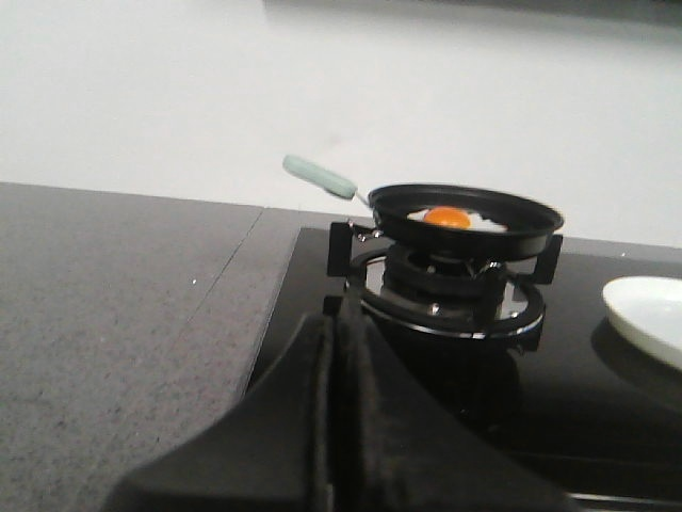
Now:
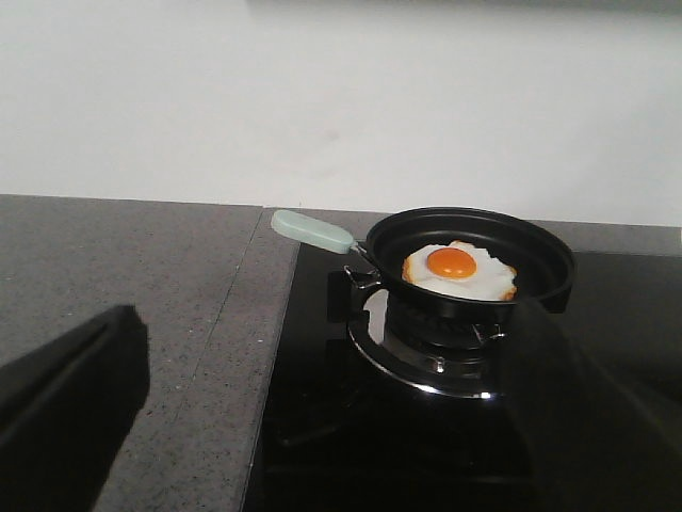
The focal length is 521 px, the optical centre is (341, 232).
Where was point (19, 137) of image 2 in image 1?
[38, 127]
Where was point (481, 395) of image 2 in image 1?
[473, 335]
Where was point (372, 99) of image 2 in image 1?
[373, 106]
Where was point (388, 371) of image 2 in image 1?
[385, 315]
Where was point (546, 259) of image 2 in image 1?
[535, 223]
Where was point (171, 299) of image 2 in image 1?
[175, 260]
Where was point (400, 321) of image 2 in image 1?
[397, 275]
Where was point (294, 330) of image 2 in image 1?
[294, 286]
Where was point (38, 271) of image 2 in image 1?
[47, 234]
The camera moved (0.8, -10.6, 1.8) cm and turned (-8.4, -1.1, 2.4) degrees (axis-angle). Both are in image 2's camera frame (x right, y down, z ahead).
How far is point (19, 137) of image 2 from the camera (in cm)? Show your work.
Same point in image 1: (38, 127)
Lens distortion: small
With the camera's turn undone = (38, 127) rotated by (8.4, 1.1, -2.4) degrees = (34, 59)
Parallax in y = 59 - 137 = -78 px
Pixels from centre = 59 - 232 = -173 px
Depth = (focal length × move down - pixels from centre × move ahead) / parallax = (521 × (-10.6) - (-173) × 1.8) / (-78) = (-5522.6 - (-311.4)) / (-78) = -5211.2 / (-78) = 66.8 cm
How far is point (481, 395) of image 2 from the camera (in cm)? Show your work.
Same point in image 1: (473, 335)
Lens distortion: small
With the camera's turn undone = (473, 335) rotated by (8.4, 1.1, -2.4) degrees = (484, 252)
Parallax in y = 252 - 395 = -143 px
Pixels from centre = 252 - 232 = 20 px
Depth = (focal length × move down - pixels from centre × move ahead) / parallax = (521 × (-10.6) - 20 × 1.8) / (-143) = (-5522.6 - 36) / (-143) = -5558.6 / (-143) = 38.9 cm
